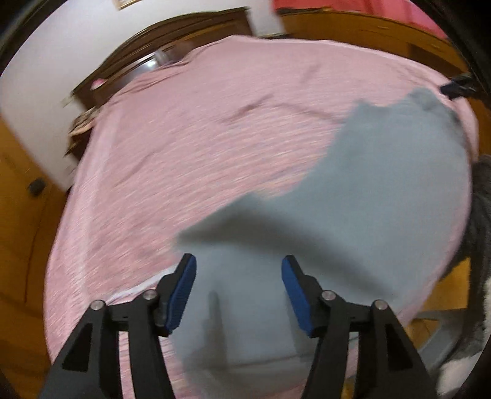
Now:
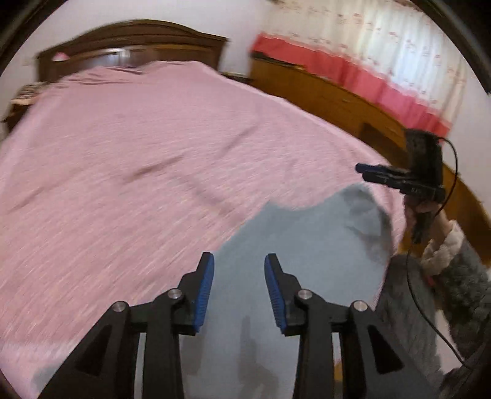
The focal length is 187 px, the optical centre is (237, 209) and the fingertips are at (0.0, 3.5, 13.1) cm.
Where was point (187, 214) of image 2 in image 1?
[299, 120]
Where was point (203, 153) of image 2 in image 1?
[287, 88]
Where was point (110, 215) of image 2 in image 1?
[231, 141]
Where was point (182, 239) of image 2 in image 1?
[304, 138]
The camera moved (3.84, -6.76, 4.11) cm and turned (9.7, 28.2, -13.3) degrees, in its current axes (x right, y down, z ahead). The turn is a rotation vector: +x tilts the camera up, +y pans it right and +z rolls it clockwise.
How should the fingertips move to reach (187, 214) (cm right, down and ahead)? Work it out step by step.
Same point in image 1: (299, 120)
Lens distortion: too large to triangulate
Depth: about 20.2 cm
Right of the camera = (x - centre x) * depth / focal length = (187 - 237) * 20.2 / 187 = -5.4 cm
Down from the camera = (y - centre y) * depth / focal length = (214 - 209) * 20.2 / 187 = 0.5 cm
From the fingertips = (right, down, depth) - fingertips = (-5.4, 0.5, 20.2) - (0.0, 3.5, 13.1) = (-5.4, -3.0, 7.1) cm
Between the fingers? no
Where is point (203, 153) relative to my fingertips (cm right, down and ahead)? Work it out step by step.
Same point in image 1: (287, 88)
Lens distortion: too large to triangulate
Depth: about 29.3 cm
Right of the camera: about -5.5 cm
Down from the camera: about -9.1 cm
From the fingertips = (right, down, depth) - fingertips = (-5.5, -9.1, 29.3) - (0.0, 3.5, 13.1) = (-5.5, -12.6, 16.2) cm
Between the fingers? no
